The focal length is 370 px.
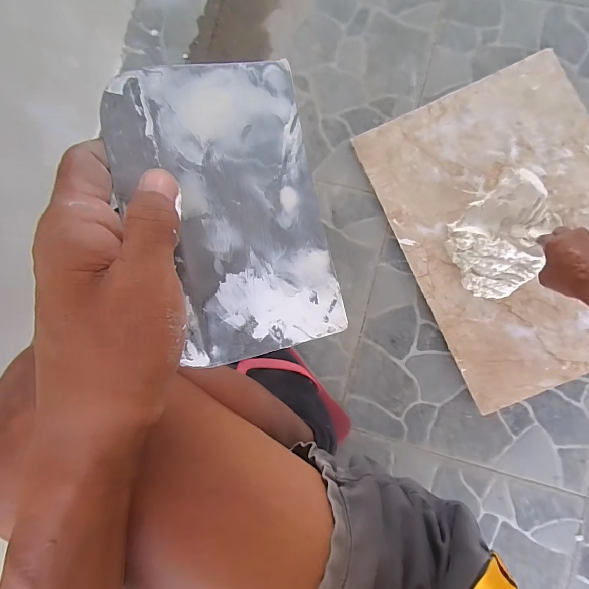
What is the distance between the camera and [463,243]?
58.5 cm

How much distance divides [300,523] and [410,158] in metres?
0.57

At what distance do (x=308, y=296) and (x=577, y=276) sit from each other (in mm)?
410

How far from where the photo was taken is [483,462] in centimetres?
58.4

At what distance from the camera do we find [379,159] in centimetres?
63.4

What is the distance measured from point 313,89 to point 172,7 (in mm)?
305

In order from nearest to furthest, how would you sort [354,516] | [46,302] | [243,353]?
[46,302] < [243,353] < [354,516]

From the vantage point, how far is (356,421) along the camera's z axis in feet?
1.98

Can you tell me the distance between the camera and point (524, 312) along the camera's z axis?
22.93 inches

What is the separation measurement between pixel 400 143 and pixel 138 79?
0.54 m

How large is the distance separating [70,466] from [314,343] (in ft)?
1.57

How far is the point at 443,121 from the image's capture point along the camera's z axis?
62.5 centimetres

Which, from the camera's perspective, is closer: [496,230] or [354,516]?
[354,516]

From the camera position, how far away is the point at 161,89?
18.0cm

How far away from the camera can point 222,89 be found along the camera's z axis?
188mm

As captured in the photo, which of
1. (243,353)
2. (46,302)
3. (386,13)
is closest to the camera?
(46,302)

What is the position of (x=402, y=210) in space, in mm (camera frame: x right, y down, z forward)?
(177, -138, 611)

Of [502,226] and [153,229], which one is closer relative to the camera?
[153,229]

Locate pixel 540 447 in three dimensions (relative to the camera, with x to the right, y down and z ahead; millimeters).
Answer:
(381, 238, 579)

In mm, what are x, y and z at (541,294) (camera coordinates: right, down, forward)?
(384, 0, 580)

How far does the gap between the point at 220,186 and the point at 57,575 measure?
0.17 meters

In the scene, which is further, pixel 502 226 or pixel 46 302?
pixel 502 226

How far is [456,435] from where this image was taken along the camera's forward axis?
0.59 metres
